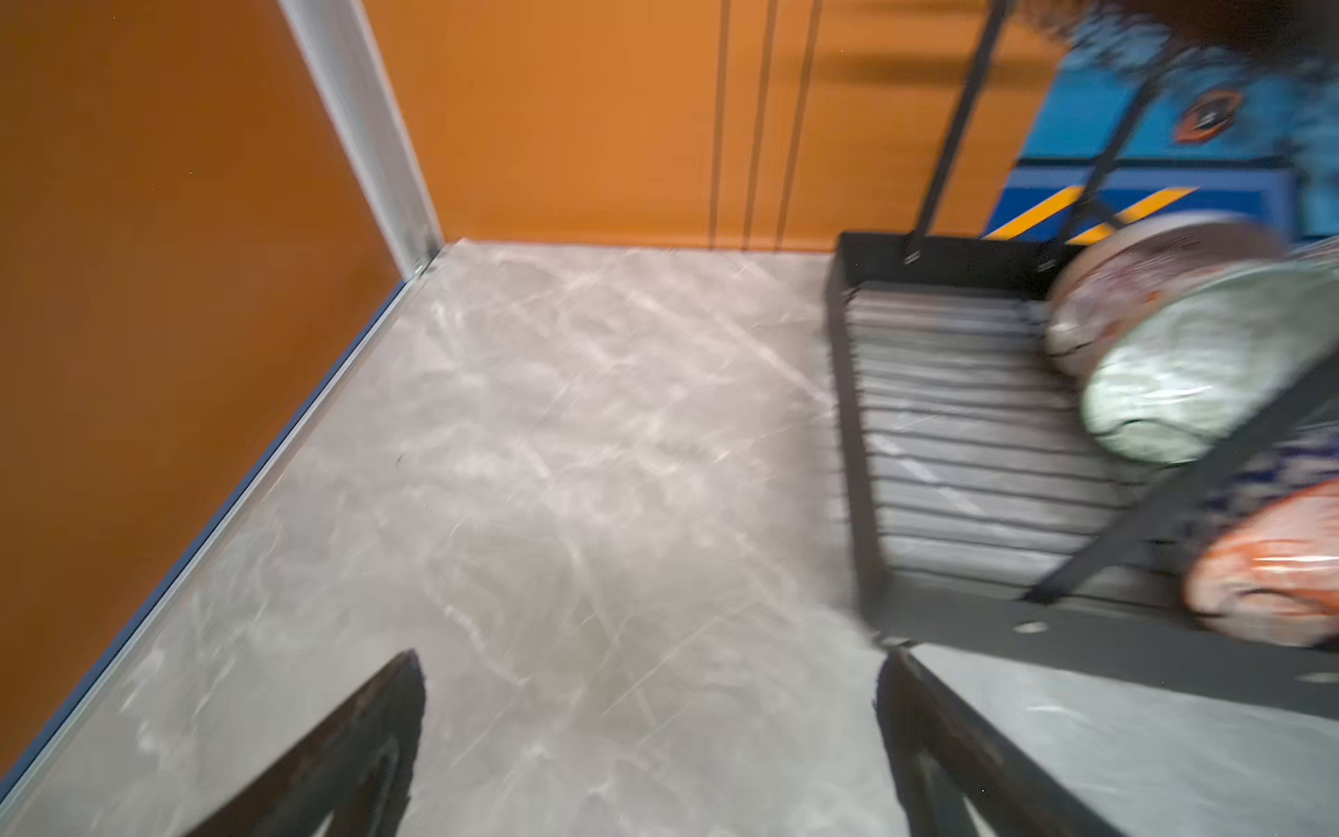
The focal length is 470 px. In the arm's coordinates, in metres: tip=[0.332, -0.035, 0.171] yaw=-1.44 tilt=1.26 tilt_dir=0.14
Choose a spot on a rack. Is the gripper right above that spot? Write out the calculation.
Rack: at (1015, 547)
Going straight down, the gripper lands at: (654, 805)
Offset right in the image ≈ 0.206 m
Offset up in the image ≈ 0.105 m
Image right, in the arm's axes = (cos(yaw), sin(yaw)) = (cos(-1.44), sin(-1.44)) = (0.130, -0.991)
Image up, in the arm's axes = (-sin(yaw), cos(yaw)) = (0.991, 0.130)
Move = offset right * image right + offset up * image up = 0.206 * (0.130, -0.991) + 0.105 * (0.991, 0.130) = (0.131, -0.190) m
New position = tip + move = (0.332, -0.035) + (0.131, -0.190) = (0.463, -0.225) m
Distance to move = sqrt(0.131^2 + (-0.190)^2) = 0.231 m
Lined up (within 0.02 m)? 0.231 >= 0.02, so no
